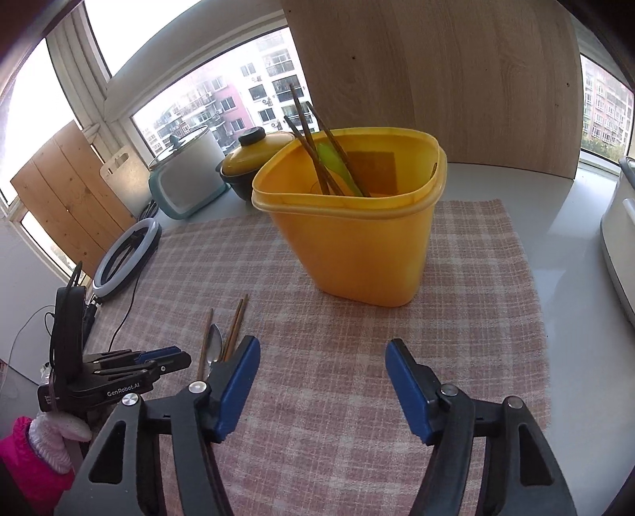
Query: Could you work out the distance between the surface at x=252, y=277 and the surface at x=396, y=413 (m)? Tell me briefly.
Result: Around 0.238m, point to point.
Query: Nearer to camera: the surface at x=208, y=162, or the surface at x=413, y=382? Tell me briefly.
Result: Going with the surface at x=413, y=382.
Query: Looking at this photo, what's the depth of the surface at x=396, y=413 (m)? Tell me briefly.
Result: 0.178m or so.
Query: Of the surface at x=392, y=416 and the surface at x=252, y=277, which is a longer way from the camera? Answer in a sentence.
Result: The surface at x=252, y=277, it's more distant.
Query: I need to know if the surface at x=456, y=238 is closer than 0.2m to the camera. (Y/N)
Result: N
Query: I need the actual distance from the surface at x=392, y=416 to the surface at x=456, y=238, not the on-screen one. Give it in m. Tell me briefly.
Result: Somewhere around 0.217m.
